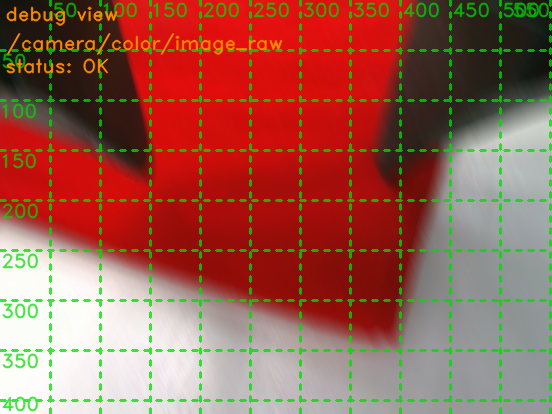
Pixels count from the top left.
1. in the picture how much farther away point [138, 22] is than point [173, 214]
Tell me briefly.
About 11.9 cm further away.
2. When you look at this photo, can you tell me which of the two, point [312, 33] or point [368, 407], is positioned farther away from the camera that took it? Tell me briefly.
Point [312, 33] is farther.
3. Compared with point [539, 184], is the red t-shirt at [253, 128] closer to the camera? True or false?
False
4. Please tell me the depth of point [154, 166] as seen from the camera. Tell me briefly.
17.5 cm from the camera.
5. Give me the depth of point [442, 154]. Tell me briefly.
Roughly 15.1 cm from the viewpoint.
